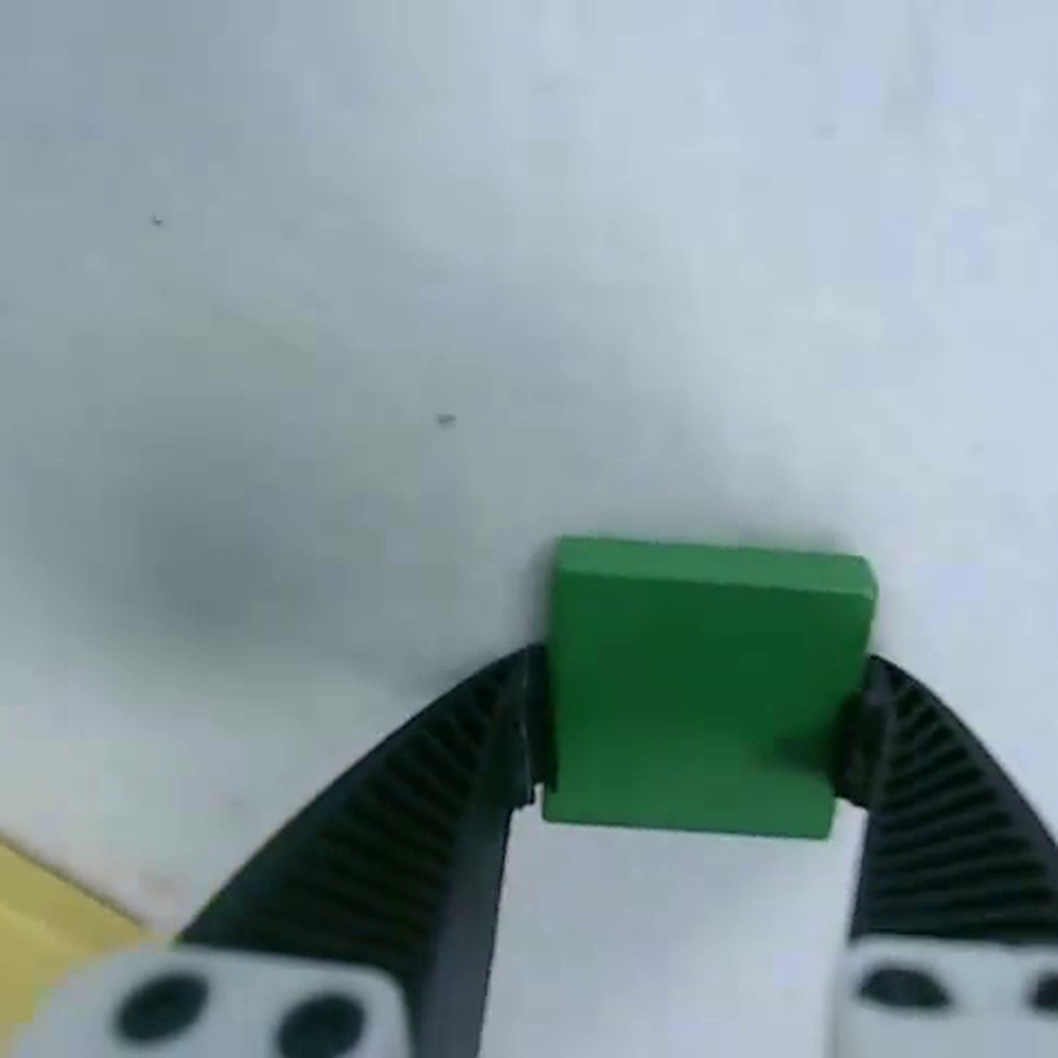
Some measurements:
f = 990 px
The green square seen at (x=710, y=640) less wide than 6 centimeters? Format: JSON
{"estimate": true}
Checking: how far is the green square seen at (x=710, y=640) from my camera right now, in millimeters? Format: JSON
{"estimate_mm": 109}
